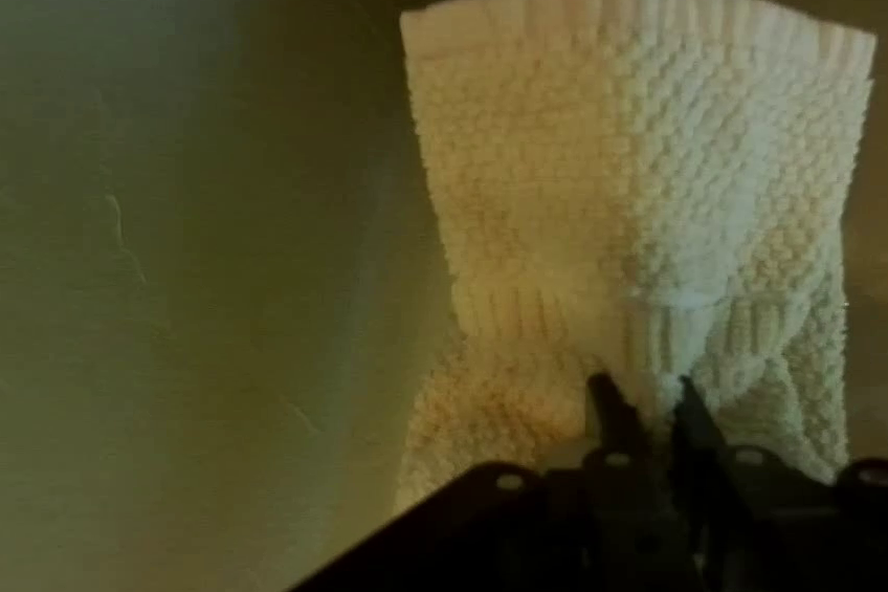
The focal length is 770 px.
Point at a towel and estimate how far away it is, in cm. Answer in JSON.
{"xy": [638, 160], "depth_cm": 14.8}
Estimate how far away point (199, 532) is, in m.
0.375
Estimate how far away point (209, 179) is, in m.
0.375
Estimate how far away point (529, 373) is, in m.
0.172
